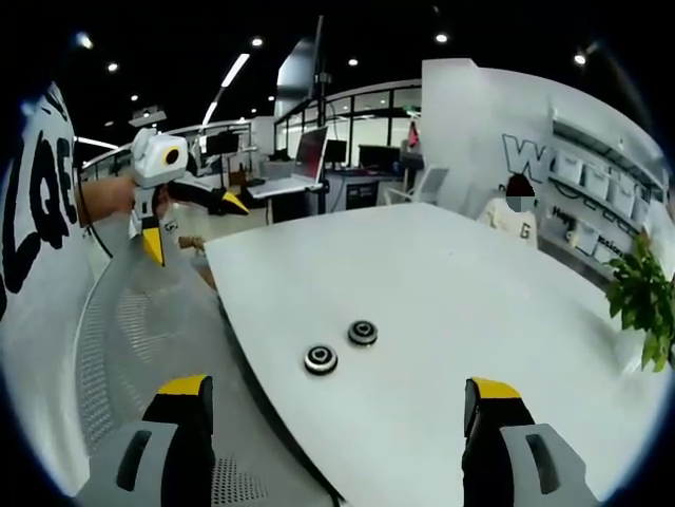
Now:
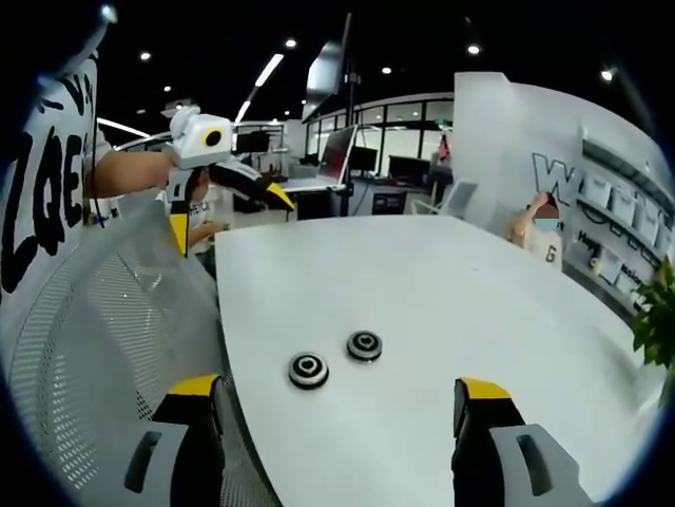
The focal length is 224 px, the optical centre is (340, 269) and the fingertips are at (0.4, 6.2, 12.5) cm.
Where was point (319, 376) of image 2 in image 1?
[330, 363]
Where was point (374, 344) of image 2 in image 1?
[371, 331]
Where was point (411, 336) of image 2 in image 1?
[401, 321]
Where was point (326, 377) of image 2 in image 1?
[336, 363]
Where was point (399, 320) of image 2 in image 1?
[388, 308]
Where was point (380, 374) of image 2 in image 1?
[380, 357]
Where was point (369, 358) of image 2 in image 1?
[368, 343]
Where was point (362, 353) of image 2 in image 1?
[361, 339]
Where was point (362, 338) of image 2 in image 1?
[360, 326]
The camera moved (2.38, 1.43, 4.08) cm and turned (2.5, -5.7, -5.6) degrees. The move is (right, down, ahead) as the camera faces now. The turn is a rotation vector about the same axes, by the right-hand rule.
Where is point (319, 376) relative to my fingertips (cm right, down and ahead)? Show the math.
Same point in image 1: (330, 363)
Lens distortion: small
With the camera's turn undone = (330, 363) rotated by (-2.5, 5.7, 5.6) degrees = (343, 374)
Shift in x = 343 − 319 = 24 px
Pixels from centre = 343 − 340 = 3 px
Depth = (focal length × move right − pixels from centre × move ahead) / shift = (224 × 2.38 − 3 × 4.08) / 24 = (533.12 − 12.24) / 24 = 520.88 / 24 = 21.7 cm
Right of the camera ≈ -2.1 cm
Down from the camera ≈ 11.4 cm
From the fingertips = (right, down, depth) − fingertips = (-2.1, 11.4, 21.7) − (0.4, 6.2, 12.5) = (-2.5, 5.2, 9.2) cm
If I closed now, would that point be between the fingertips? no
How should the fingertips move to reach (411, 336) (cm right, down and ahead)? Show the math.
Same point in image 1: (401, 321)
Lens distortion: small
With the camera's turn undone = (401, 321) rotated by (-2.5, 5.7, 5.6) degrees = (420, 340)
Shift in x = 420 − 411 = 9 px, too small to triangulate
Depth by eye ≈ 29.7 cm
Right of the camera ≈ 10.2 cm
Down from the camera ≈ 9.6 cm
From the fingertips = (right, down, depth) − fingertips = (10.2, 9.6, 29.7) − (0.4, 6.2, 12.5) = (9.8, 3.4, 17.2) cm
If I closed now, would that point be between the fingertips? no
